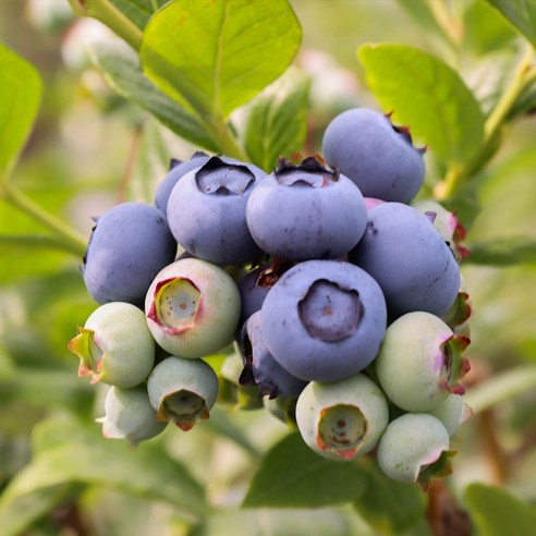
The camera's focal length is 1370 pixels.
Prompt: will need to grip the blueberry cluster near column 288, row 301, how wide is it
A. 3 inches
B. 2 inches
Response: B

